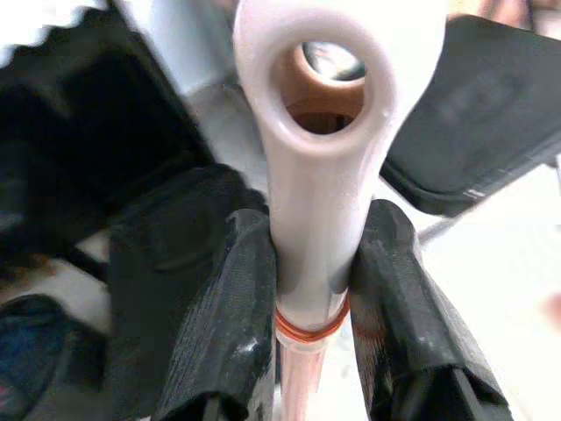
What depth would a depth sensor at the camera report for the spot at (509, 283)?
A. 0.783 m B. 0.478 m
A
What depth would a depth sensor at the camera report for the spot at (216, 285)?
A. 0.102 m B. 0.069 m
B
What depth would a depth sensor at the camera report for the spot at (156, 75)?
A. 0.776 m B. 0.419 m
A
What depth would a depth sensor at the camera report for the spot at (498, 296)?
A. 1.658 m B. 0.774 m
B
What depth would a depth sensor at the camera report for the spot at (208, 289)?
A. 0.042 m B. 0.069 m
B
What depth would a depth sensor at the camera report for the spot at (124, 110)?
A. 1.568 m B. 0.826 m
B
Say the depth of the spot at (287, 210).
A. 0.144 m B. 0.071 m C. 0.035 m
B
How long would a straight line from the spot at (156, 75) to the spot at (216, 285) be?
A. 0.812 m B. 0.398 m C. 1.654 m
A
